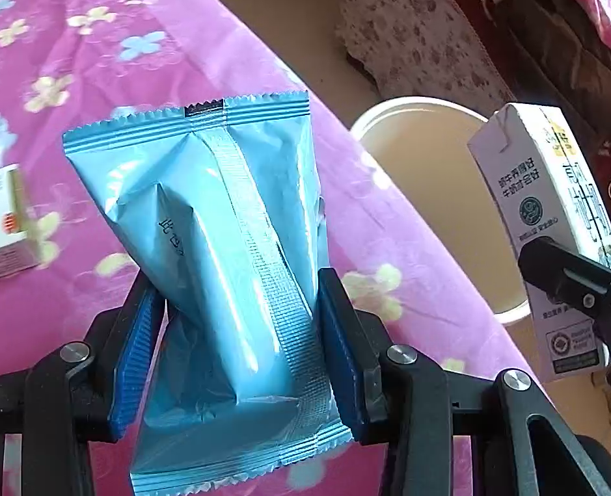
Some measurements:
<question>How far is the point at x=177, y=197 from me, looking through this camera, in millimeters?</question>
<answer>The camera is 103 millimeters from the point at x=177, y=197.</answer>
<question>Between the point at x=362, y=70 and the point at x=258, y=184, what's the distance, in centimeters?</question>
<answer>Roughly 98.9 centimeters.</answer>
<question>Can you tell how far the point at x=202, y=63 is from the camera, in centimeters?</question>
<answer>It's roughly 26.6 centimeters from the lens.</answer>
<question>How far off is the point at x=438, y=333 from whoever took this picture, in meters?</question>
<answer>Depth: 0.206 meters.</answer>
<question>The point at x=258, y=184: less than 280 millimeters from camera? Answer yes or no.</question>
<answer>Yes</answer>
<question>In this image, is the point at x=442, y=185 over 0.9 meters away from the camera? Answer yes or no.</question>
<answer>No</answer>
